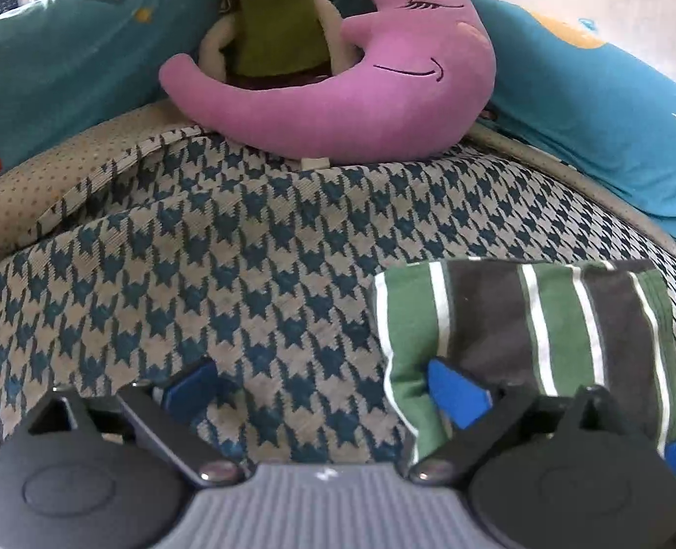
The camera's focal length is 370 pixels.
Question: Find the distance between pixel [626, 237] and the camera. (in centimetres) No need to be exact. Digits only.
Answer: 28

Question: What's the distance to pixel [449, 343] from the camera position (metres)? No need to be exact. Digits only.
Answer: 0.15

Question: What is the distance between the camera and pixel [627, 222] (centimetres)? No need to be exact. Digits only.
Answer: 30

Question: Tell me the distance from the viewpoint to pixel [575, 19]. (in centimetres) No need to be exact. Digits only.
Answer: 31

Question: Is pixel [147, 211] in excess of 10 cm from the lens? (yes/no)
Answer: yes

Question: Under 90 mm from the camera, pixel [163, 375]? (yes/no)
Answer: no

